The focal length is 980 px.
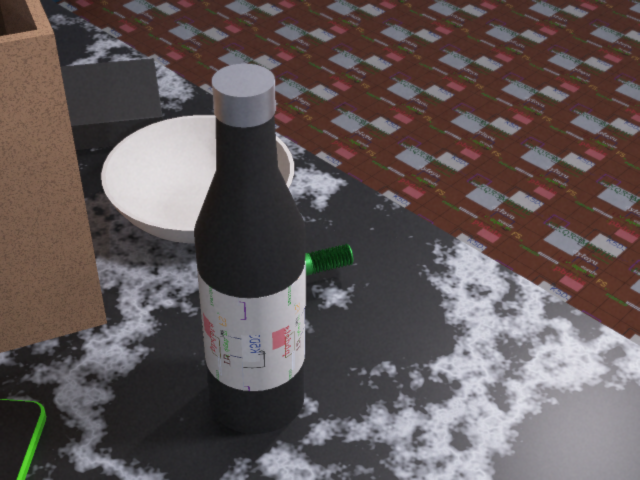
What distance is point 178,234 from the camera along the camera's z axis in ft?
2.239

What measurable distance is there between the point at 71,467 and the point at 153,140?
0.952 ft

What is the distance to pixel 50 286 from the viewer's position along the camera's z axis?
626 mm

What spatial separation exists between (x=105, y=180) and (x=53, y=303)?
11.9cm

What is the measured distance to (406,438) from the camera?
1.952ft

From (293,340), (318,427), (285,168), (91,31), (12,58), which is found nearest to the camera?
(12,58)

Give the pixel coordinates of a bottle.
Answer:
[251, 263]

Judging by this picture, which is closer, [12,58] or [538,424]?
[12,58]

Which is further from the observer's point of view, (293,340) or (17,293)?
(17,293)

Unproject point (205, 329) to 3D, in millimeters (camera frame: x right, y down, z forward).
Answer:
(-65, 51, 560)

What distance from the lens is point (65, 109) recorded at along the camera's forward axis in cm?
55.2

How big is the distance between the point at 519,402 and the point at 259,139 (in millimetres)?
259

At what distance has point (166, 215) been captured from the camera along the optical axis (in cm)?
74.6

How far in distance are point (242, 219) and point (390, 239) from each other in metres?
0.256

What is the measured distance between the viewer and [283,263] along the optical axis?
1.684ft

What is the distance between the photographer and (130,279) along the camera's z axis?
2.290 feet

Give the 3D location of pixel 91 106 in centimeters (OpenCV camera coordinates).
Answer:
(-19.1, -11.1, 81.9)

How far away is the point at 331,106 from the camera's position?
244.5 centimetres
